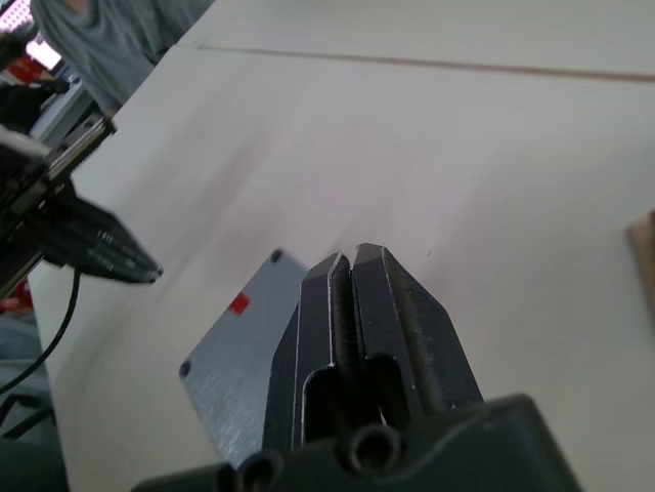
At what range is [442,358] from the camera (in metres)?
0.062

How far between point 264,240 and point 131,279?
0.256 feet

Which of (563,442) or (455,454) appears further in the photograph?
(563,442)

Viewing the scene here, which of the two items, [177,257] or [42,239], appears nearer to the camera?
[42,239]

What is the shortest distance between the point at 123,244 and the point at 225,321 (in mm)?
91

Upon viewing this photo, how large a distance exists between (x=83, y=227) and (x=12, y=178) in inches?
1.41

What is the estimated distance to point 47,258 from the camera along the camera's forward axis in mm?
204

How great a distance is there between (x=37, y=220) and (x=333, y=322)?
191mm

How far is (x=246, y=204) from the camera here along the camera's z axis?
282mm

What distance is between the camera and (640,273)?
0.511ft

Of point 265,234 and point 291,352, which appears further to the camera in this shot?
point 265,234

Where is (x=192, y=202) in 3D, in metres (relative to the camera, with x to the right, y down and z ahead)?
(-0.108, -0.032, 0.315)

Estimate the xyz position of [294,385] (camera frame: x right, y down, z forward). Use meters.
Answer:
(-0.006, 0.023, 0.065)

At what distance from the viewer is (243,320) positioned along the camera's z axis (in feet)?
0.500

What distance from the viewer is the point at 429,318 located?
0.224ft

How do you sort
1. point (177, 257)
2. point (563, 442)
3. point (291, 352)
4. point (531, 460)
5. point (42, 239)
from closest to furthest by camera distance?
point (531, 460)
point (291, 352)
point (563, 442)
point (42, 239)
point (177, 257)

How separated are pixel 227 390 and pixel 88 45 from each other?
1252 millimetres

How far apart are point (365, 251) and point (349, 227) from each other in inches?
5.49

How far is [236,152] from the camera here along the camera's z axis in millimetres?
335

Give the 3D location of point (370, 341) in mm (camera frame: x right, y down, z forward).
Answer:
(7, 16, 65)

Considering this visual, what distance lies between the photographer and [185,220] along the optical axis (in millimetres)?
305

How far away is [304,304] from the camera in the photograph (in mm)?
77

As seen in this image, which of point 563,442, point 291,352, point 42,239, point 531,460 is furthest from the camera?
point 42,239
